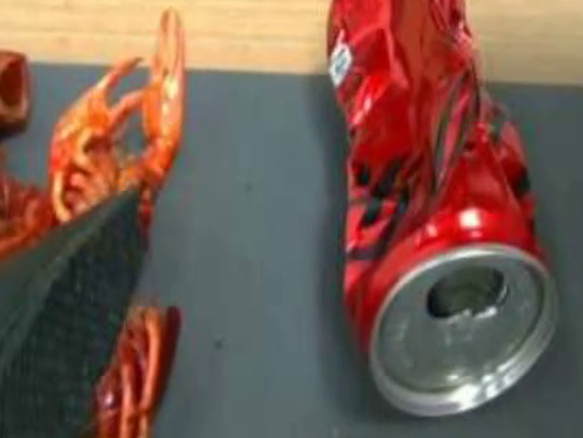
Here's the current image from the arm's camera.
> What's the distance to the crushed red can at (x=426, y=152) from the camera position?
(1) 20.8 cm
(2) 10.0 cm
(1)
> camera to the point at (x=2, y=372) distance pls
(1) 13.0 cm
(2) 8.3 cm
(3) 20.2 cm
(2)
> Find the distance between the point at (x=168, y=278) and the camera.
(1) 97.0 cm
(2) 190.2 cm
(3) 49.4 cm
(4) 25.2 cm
(4)
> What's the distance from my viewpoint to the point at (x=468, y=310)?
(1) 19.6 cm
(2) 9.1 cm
(1)
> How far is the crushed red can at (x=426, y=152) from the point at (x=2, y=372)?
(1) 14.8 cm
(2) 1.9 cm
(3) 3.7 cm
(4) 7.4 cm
(1)
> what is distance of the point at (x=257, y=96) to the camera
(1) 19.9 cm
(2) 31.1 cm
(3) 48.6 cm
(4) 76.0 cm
(2)
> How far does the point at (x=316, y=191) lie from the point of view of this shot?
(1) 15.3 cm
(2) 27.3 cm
(2)
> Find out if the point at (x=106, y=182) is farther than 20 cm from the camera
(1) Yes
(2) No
(1)
